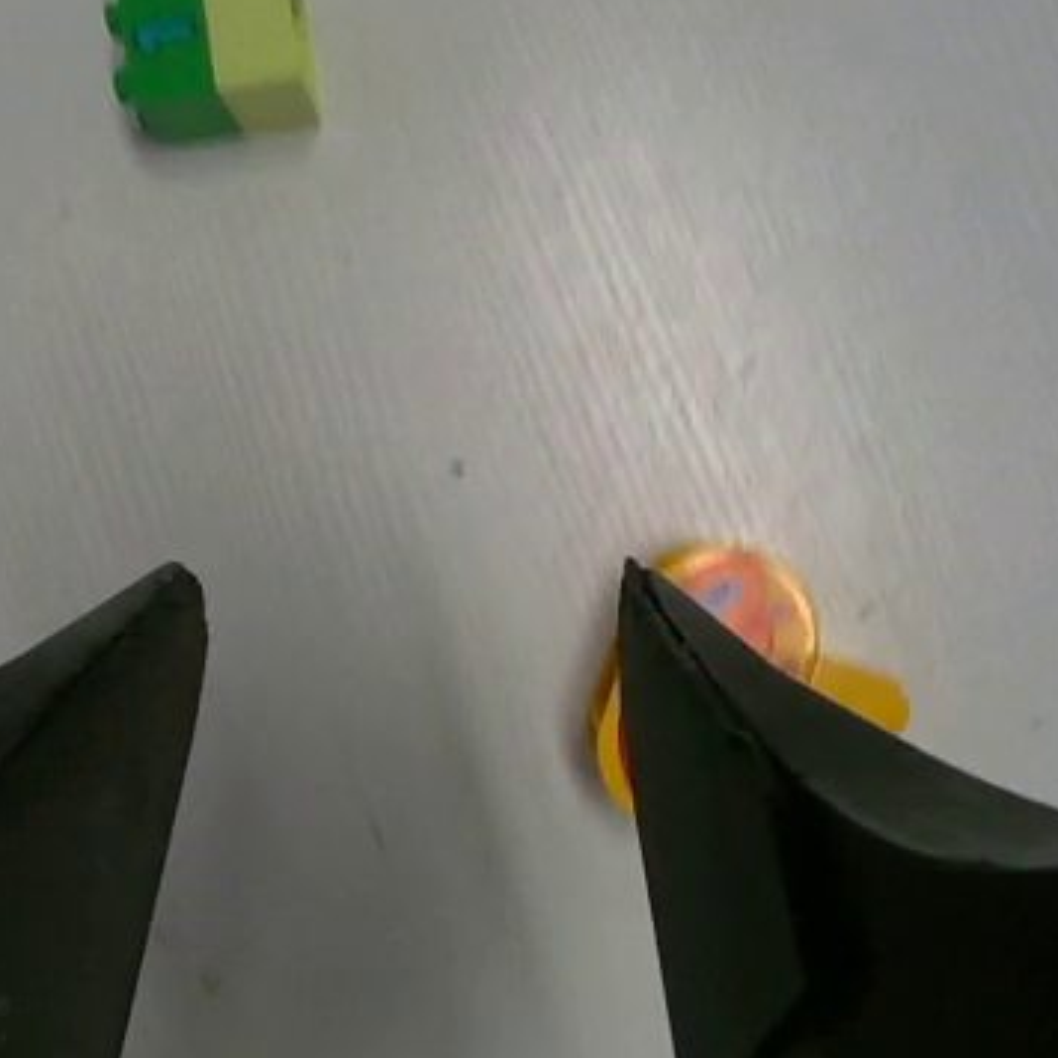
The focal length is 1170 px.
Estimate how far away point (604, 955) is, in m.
0.27
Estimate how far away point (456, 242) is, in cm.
28.5
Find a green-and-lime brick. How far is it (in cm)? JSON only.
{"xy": [215, 43], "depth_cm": 25.8}
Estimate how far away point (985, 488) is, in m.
0.28
